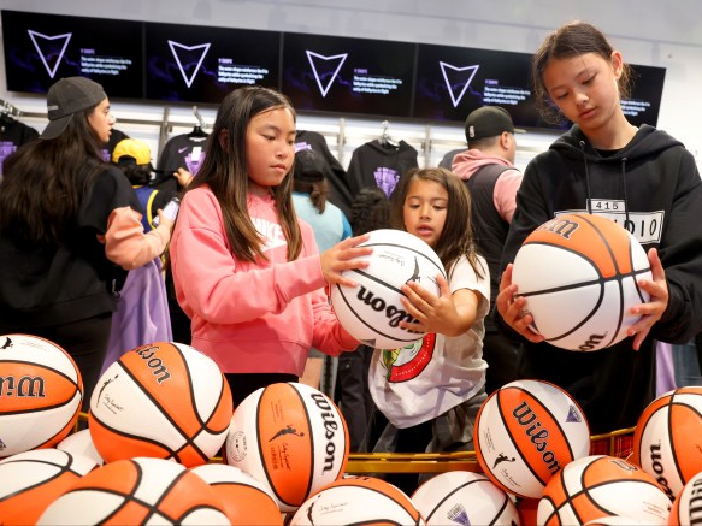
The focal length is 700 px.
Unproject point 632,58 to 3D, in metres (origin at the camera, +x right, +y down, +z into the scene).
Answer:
(3.06, -2.22, 7.62)

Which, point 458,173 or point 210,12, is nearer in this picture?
point 458,173

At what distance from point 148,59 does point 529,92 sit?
151 inches

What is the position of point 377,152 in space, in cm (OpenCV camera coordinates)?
(26, -108, 682)

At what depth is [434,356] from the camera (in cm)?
261

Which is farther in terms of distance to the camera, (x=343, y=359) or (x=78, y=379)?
(x=343, y=359)

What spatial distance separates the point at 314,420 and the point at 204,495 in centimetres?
52

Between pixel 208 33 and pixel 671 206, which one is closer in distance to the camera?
pixel 671 206

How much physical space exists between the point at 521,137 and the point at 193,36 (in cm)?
351

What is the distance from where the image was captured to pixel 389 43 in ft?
23.3

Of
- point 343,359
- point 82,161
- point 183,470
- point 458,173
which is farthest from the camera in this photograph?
point 343,359

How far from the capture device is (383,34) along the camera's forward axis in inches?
288

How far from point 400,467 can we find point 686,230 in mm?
1111

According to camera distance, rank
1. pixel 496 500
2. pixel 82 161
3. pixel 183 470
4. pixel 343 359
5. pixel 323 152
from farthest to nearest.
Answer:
pixel 323 152 → pixel 343 359 → pixel 82 161 → pixel 496 500 → pixel 183 470

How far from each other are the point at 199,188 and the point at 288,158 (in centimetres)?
32

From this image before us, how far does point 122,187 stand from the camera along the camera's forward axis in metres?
3.43

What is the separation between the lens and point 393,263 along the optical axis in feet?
6.57

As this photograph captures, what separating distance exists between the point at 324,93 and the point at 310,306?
4852mm

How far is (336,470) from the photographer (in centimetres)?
189

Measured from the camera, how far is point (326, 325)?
253cm

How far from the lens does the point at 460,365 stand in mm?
2627

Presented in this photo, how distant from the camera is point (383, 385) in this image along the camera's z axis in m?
2.71

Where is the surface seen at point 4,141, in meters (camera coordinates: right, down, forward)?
(-3.21, -1.13, 6.51)
